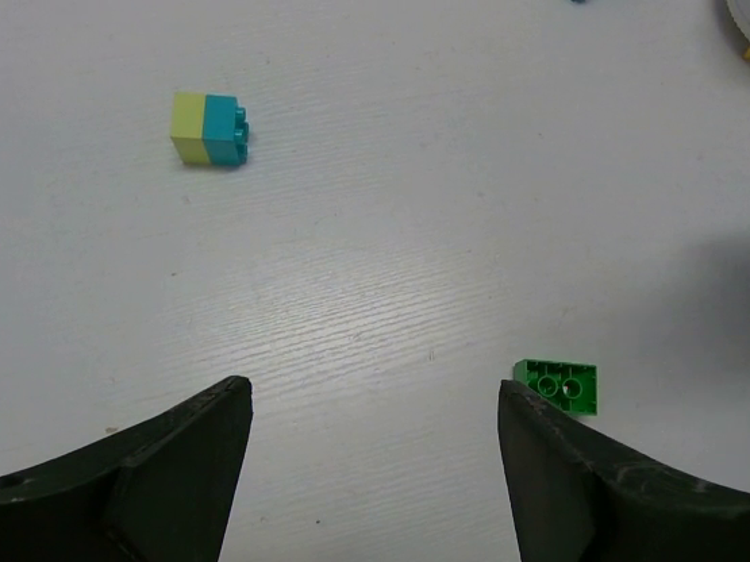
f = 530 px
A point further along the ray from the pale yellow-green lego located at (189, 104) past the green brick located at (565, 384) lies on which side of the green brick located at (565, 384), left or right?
right

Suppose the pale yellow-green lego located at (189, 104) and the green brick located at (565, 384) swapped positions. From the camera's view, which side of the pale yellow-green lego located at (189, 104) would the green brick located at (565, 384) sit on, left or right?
left

